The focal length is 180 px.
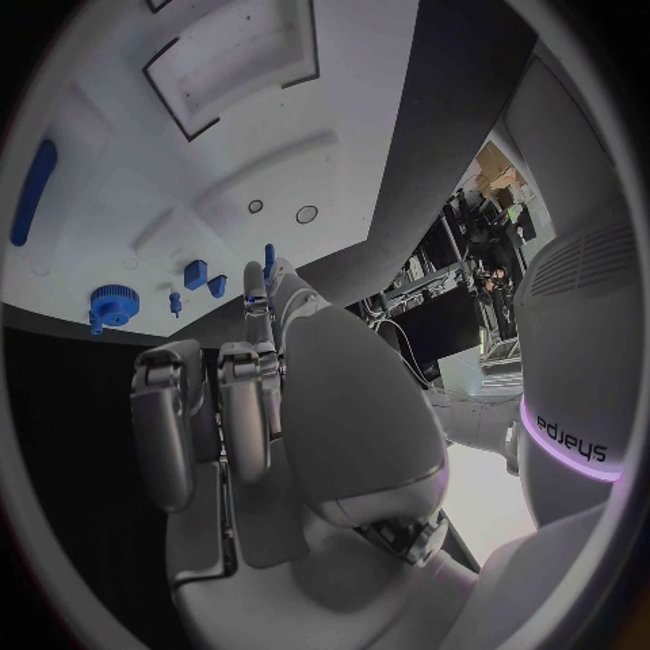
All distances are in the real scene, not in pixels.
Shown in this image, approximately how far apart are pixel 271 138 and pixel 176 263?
0.422 ft

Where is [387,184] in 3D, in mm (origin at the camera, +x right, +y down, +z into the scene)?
(76, -126, 173)

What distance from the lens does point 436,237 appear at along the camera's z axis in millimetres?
1172

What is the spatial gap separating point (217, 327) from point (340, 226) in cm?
31.0

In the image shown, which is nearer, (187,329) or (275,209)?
(275,209)

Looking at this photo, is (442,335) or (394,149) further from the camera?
(442,335)

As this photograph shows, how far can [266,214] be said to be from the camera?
14.5 centimetres

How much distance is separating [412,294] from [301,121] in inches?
53.96

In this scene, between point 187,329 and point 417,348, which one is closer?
point 187,329

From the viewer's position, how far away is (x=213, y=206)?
0.114 m

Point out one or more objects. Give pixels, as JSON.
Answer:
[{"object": "small blue peg", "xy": [268, 256]}, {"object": "board", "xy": [163, 163]}, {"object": "blue gear", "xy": [113, 305]}]

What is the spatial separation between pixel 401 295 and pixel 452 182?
1.026 meters

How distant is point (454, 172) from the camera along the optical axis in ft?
0.561

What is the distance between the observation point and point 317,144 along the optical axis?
0.342ft

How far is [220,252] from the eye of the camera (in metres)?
0.162

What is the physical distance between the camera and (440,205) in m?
0.238

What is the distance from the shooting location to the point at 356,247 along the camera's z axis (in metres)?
0.286

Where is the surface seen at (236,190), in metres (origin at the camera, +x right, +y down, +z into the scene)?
(-0.061, -0.079, 0.111)
